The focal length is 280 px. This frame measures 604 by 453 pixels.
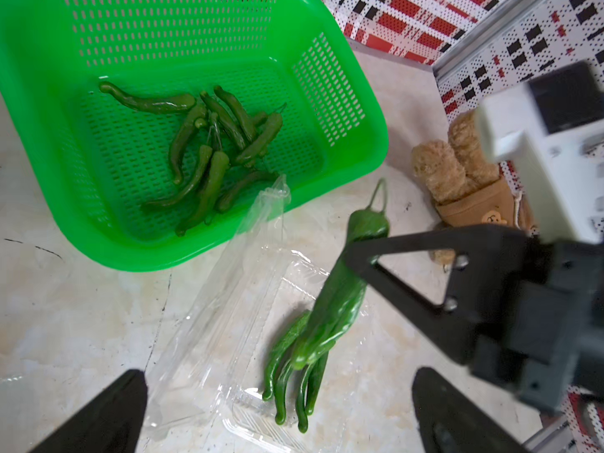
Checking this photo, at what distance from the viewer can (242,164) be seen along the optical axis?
35.2 cm

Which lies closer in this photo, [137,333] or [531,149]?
[531,149]

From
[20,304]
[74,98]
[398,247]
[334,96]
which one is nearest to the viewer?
[398,247]

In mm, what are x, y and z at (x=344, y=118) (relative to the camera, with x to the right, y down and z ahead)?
(60, -148, 419)

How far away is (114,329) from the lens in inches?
10.27

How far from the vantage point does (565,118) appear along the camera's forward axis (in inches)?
5.90

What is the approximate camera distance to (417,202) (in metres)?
0.537

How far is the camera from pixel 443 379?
0.090 m

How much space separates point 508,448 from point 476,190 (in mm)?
519

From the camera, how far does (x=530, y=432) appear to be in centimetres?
52.6

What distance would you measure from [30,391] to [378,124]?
0.456 meters

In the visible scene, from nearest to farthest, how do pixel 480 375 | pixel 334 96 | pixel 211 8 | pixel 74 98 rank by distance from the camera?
pixel 480 375 → pixel 74 98 → pixel 211 8 → pixel 334 96

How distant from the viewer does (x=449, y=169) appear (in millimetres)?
466

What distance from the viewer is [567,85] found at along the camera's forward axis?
5.91 inches

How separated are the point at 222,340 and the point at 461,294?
0.247 metres

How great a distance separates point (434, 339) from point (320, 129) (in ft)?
1.165

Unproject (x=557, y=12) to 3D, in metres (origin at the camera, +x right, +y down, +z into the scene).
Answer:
(0.478, -0.380, 0.573)

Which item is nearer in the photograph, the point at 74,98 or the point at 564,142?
the point at 564,142

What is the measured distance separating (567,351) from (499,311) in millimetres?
26

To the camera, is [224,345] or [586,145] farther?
[224,345]

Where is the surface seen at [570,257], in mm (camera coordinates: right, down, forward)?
(113, 12, 130)

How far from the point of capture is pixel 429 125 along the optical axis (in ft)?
2.056

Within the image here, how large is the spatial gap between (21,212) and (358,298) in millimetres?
315
